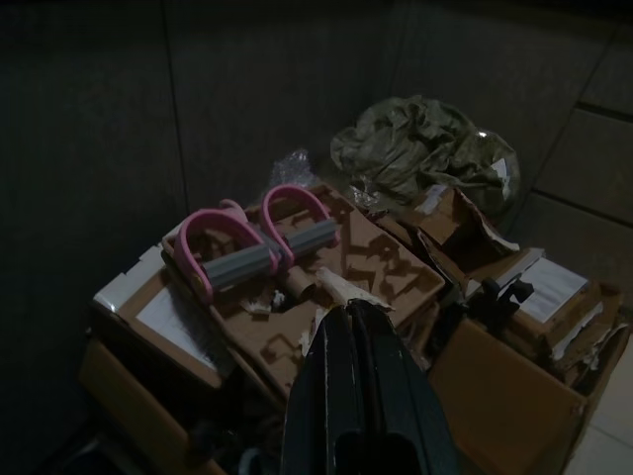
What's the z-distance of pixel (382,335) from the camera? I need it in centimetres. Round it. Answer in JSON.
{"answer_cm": 9}
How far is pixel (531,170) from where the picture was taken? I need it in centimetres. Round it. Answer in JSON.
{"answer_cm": 92}
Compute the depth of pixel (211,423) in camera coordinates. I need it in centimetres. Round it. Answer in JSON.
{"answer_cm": 48}
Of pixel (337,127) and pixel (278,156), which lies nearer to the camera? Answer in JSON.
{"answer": "pixel (278,156)"}
